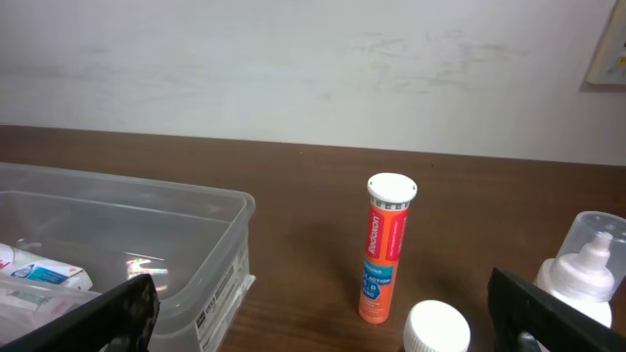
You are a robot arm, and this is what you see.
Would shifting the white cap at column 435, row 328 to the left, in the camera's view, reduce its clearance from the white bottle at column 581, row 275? no
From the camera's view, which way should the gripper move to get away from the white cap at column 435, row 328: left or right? left
